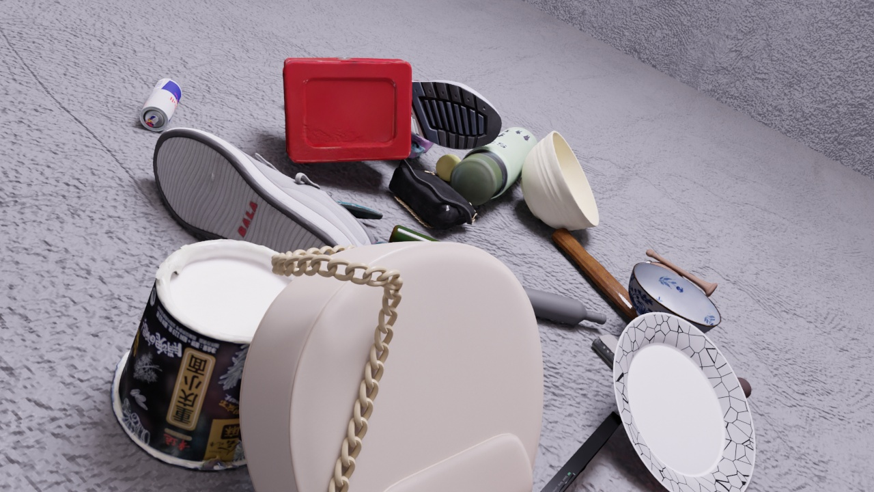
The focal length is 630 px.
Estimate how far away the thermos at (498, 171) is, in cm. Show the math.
Edge pixels: (462, 196), (528, 130)
Real span parallel to the image plane ≈ 13.9 cm
Span in pixels = √((528 - 462)² + (196 - 130)²) = 93 px
Distance = focal length × real span / span in pixels = 630 × 13.9 / 93 = 94.2 cm
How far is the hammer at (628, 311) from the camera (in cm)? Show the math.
Edge pixels: (552, 234), (750, 394)
Real span parallel to the image plane ≈ 31.7 cm
Span in pixels = √((750 - 552)² + (394 - 234)²) = 255 px
Distance = focal length × real span / span in pixels = 630 × 31.7 / 255 = 78.3 cm
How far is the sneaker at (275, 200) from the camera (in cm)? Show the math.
Edge pixels: (154, 147), (373, 242)
Real span parallel to the image plane ≈ 24.4 cm
Span in pixels = √((373 - 154)² + (242 - 147)²) = 239 px
Distance = focal length × real span / span in pixels = 630 × 24.4 / 239 = 64.3 cm
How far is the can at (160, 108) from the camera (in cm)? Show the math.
Edge pixels: (173, 80), (147, 130)
Real span parallel to the image plane ≈ 6.9 cm
Span in pixels = √((173 - 147)² + (130 - 80)²) = 56 px
Distance = focal length × real span / span in pixels = 630 × 6.9 / 56 = 77.6 cm
